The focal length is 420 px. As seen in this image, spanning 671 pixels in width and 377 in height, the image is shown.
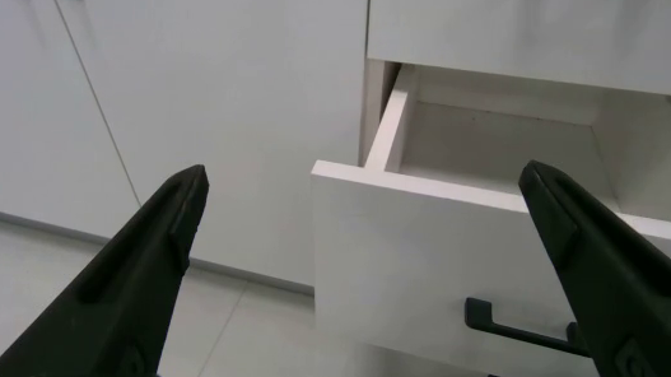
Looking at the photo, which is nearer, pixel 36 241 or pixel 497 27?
pixel 497 27

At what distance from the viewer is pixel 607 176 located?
0.547 meters

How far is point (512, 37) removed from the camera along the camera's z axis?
0.390 meters

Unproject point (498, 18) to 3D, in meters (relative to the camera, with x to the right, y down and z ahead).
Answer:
(0.149, -0.156, 0.384)

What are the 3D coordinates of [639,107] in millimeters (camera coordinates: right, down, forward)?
(371, -98, 503)

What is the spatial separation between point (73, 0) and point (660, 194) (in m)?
0.679

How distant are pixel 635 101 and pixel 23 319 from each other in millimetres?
1001

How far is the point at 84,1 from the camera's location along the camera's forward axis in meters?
0.473

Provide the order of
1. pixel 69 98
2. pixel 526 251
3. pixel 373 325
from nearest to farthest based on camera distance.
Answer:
1. pixel 526 251
2. pixel 373 325
3. pixel 69 98

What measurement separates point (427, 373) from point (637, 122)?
0.470 meters

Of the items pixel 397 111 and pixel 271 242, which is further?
pixel 271 242

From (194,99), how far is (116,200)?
0.265 meters

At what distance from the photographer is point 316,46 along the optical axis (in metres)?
0.440

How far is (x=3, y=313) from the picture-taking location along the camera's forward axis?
2.347 ft

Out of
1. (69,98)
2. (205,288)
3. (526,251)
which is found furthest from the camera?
(205,288)

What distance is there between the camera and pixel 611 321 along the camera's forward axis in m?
0.084

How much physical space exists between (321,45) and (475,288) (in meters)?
0.285

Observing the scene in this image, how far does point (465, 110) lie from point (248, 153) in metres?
0.342

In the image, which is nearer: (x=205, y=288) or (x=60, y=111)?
(x=60, y=111)

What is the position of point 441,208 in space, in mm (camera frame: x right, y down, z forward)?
(68, 13, 268)

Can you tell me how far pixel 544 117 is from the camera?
0.634m

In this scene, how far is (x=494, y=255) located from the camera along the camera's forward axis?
0.281m

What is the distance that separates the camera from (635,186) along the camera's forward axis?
47.7 cm
